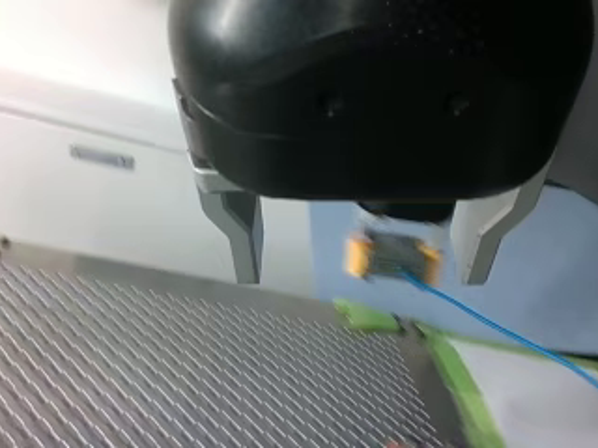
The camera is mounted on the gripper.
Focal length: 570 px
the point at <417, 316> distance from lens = 0.811 m.
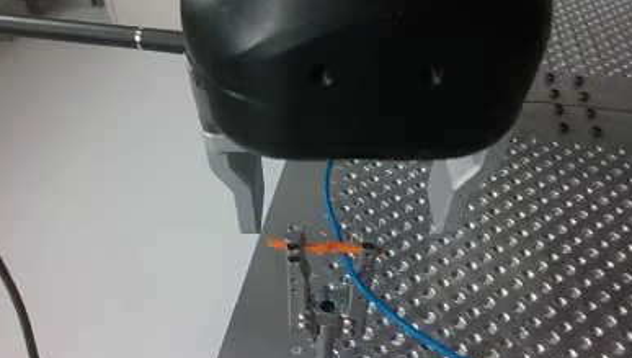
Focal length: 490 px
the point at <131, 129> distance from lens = 1.487 m.
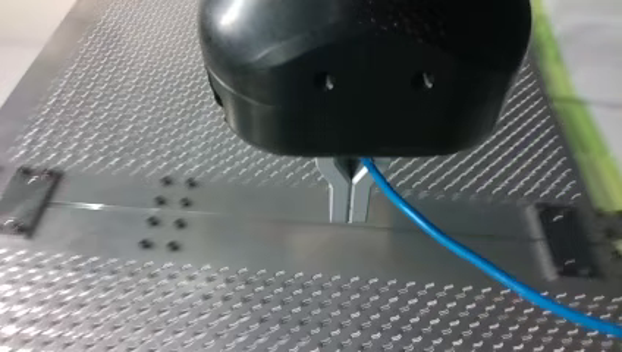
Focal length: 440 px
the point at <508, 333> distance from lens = 0.446 m.
